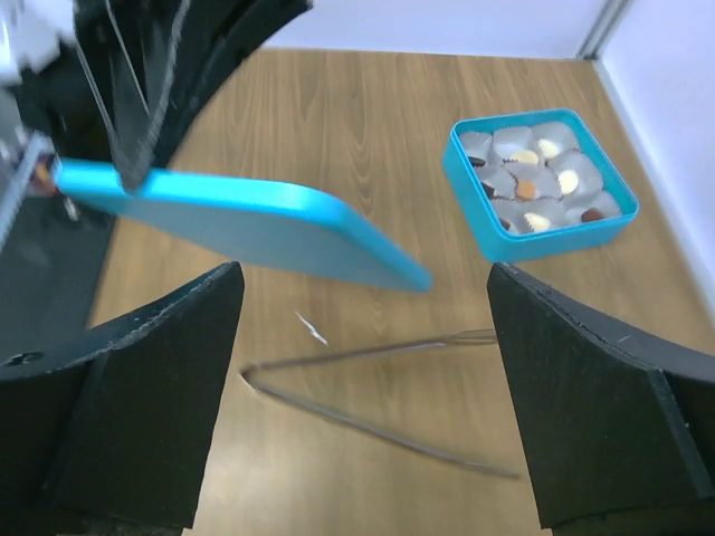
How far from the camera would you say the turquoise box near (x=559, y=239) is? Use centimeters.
From where the picture was taken, the turquoise box near (x=559, y=239) is about 55.2 cm away.
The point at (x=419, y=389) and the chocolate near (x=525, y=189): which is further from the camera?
Ranking the point at (x=419, y=389) and the chocolate near (x=525, y=189) by depth, the farther comes out as the chocolate near (x=525, y=189).
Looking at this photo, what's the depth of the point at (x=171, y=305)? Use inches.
The point at (x=171, y=305) has a depth from the camera of 3.7 in.
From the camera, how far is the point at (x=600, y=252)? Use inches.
The point at (x=600, y=252) has a depth from the camera of 23.9 in.
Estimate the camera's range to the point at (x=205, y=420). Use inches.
From where the picture was taken, the point at (x=205, y=420) is about 4.4 in away.
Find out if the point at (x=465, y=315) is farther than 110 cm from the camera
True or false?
false
